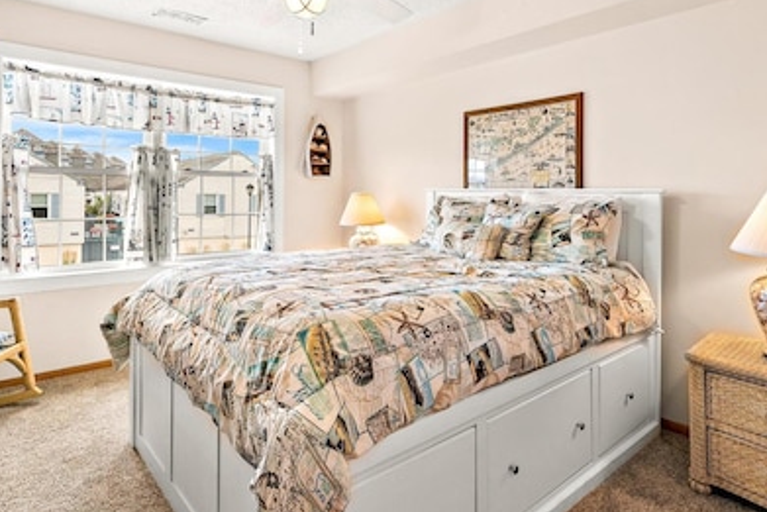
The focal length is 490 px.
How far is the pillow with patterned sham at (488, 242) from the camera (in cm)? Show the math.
Opposite edges: (493, 222), (479, 261)
Real size ≈ 24.4 cm
Size in the image = √((493 - 479)² + (261 - 222)²) = 41 px
Distance = focal length × real size / size in the image = 490 × 24.4 / 41 = 291.6 cm
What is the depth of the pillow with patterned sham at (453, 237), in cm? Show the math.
Opposite edges: (431, 247), (482, 224)
Real size ≈ 36.8 cm
Size in the image = √((482 - 431)² + (247 - 224)²) = 56 px
Distance = focal length × real size / size in the image = 490 × 36.8 / 56 = 322.0 cm
